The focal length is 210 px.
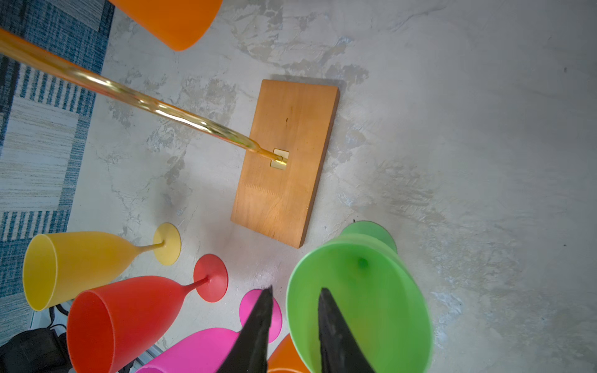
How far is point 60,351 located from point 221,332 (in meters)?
0.388

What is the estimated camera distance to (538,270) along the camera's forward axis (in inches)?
8.50

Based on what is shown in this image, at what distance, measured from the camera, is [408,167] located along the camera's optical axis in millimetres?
264

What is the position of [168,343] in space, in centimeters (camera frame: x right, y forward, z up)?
(-23.7, 39.1, -27.9)

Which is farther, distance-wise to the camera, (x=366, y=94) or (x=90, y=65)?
(x=90, y=65)

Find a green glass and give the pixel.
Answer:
(372, 291)

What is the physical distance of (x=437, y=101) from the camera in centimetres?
25.6

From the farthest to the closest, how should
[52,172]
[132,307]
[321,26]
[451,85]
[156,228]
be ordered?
1. [52,172]
2. [156,228]
3. [321,26]
4. [451,85]
5. [132,307]

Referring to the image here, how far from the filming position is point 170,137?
41.9 centimetres

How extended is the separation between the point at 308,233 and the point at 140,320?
21.2 centimetres

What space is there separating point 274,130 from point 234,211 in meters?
0.133

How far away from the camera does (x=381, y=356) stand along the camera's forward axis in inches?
5.56

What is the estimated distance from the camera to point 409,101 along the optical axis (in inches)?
10.52

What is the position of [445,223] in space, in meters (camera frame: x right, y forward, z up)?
(0.177, 0.247, -0.043)

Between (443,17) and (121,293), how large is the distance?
1.562ft

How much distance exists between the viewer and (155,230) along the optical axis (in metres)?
0.420

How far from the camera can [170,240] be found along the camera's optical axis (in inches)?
15.76

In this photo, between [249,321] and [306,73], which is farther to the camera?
[306,73]
